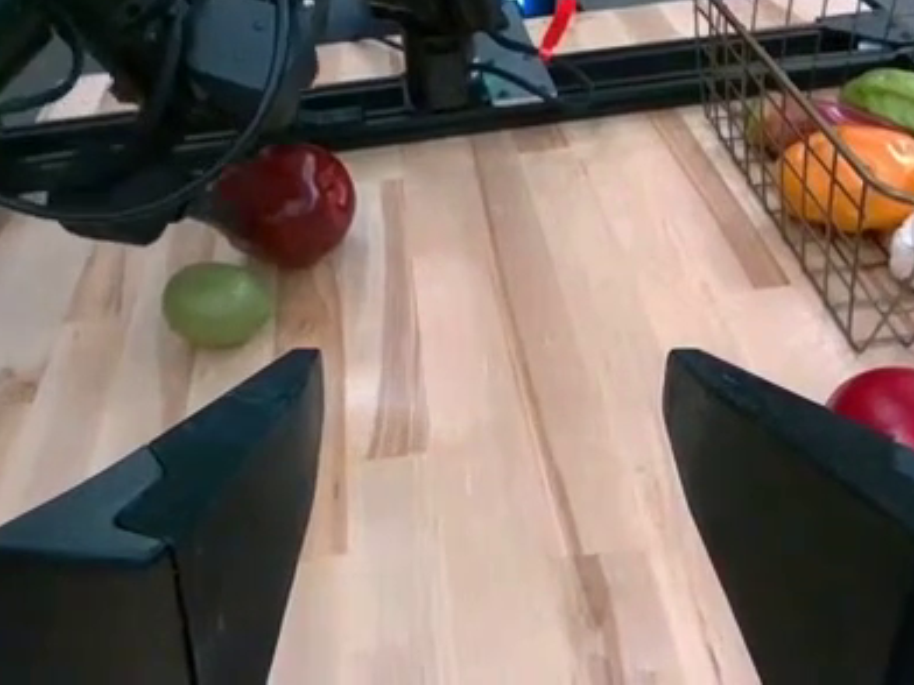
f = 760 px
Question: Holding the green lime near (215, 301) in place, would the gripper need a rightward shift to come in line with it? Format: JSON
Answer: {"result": false}

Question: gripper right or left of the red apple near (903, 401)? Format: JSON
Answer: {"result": "left"}

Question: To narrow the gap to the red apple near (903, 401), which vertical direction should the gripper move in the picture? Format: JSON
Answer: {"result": "down"}

